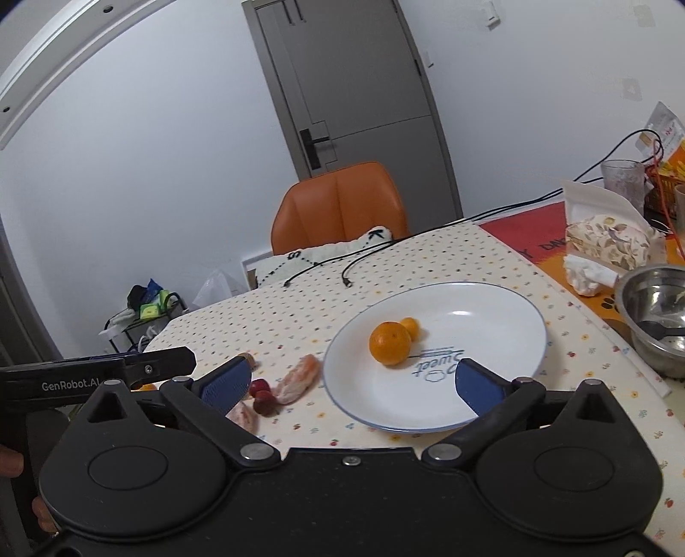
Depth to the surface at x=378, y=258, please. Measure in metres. 0.611 metres
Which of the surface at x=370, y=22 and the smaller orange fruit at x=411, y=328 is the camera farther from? the surface at x=370, y=22
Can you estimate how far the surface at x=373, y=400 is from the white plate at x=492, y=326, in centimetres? 14.0 centimetres
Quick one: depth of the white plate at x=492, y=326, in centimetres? 30.0 centimetres
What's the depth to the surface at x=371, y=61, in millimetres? 1499 millimetres
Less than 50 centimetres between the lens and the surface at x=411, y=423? yes
